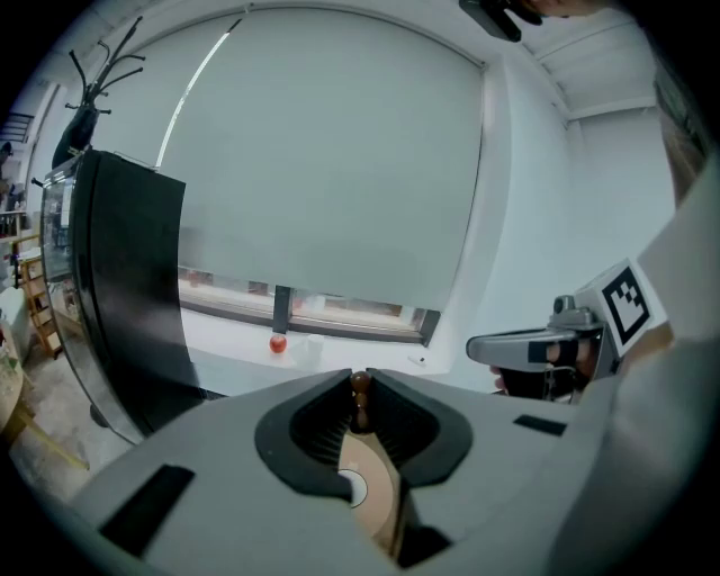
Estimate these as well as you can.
Depth of point (500,358) from the viewer? Answer in a sentence.
The camera is separated from point (500,358) by 12.9 cm.
is point (242,334) further away than 200 cm from cam
No
How far does the camera sit from point (423,172)? Answer in a sentence.
Point (423,172) has a depth from the camera of 71.7 cm.
What distance separates point (242,334) from point (281,258)? Answer in a sentence.
Taking depth into account, point (242,334) and point (281,258) are 45.1 cm apart.
Which is nearer to the camera, would you say: point (399,261) or point (371,318)? Answer in a sentence.
For point (399,261) versus point (371,318), closer to the camera is point (399,261).
Please report the distance between the lens and point (281,258). Answer in a sentence.
From where the picture was taken, point (281,258) is about 71.3 cm away.
